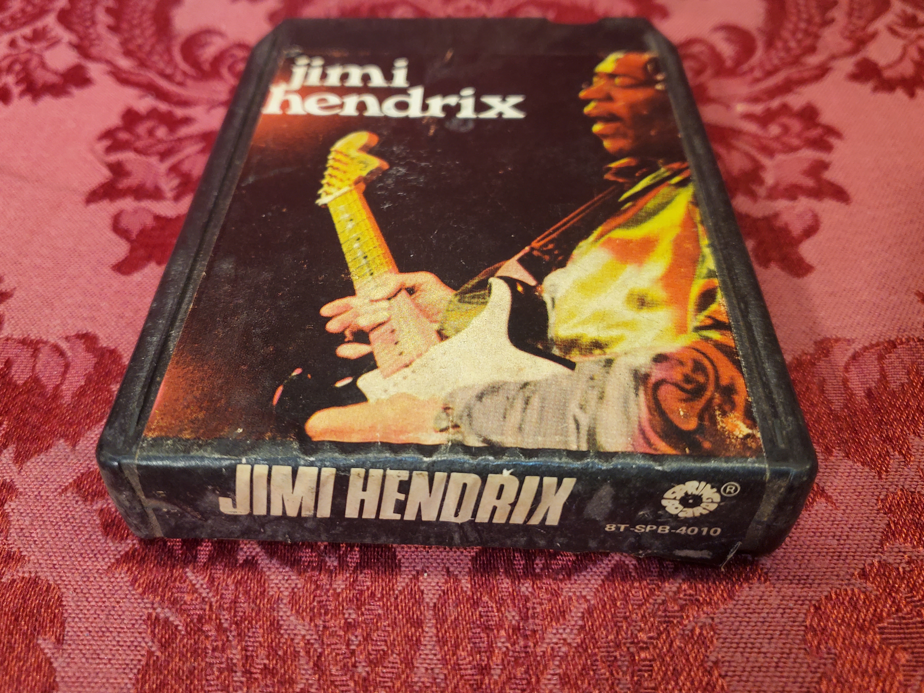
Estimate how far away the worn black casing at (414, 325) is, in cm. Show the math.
Edges: (98, 452), (816, 456)
Real size ~ 15.1 cm
Apparent size = sqrt((816 - 98)**2 + (456 - 452)**2) = 718 px
Focal length ~ 790 px
Depth = focal length * real size / apparent size = 790 * 15.1 / 718 = 16.6 cm
